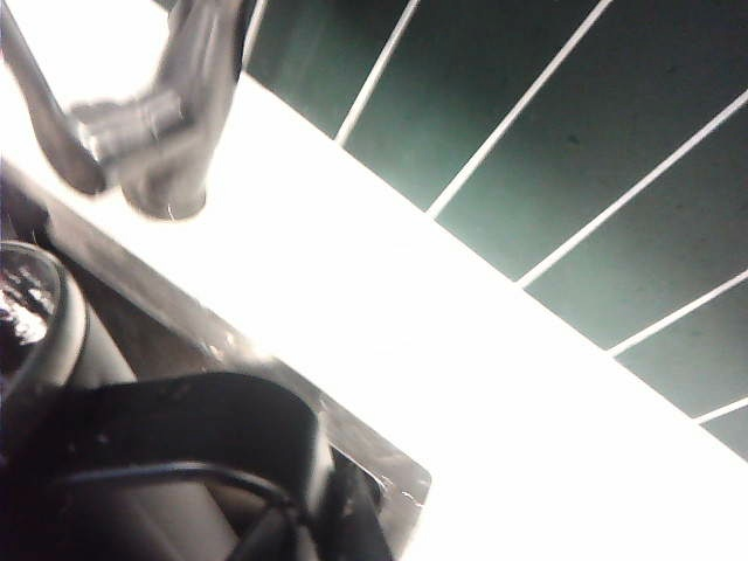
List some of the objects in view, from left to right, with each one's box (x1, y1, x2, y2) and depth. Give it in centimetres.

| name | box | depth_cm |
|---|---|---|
| chrome faucet | [0, 0, 255, 220] | 25.5 |
| stainless steel sink | [1, 161, 430, 556] | 28.4 |

